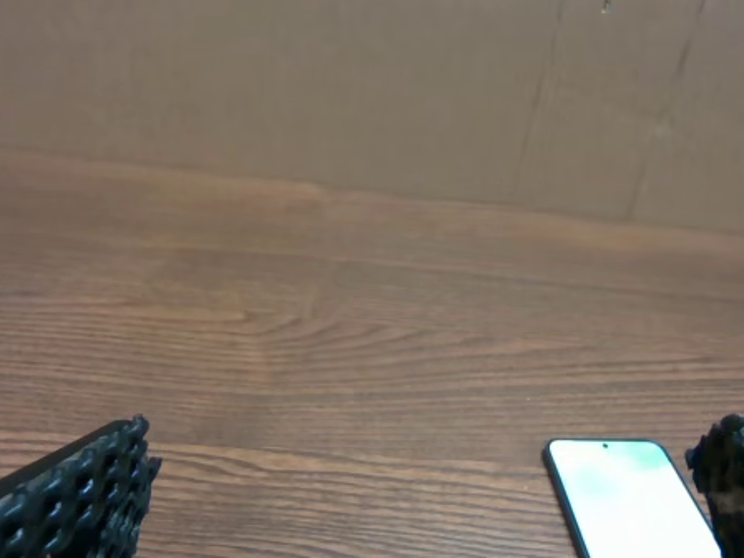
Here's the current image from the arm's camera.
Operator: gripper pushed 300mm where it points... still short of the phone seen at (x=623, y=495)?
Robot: No
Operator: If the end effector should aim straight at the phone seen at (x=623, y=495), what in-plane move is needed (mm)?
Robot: The move is 118mm to the right and 171mm down.
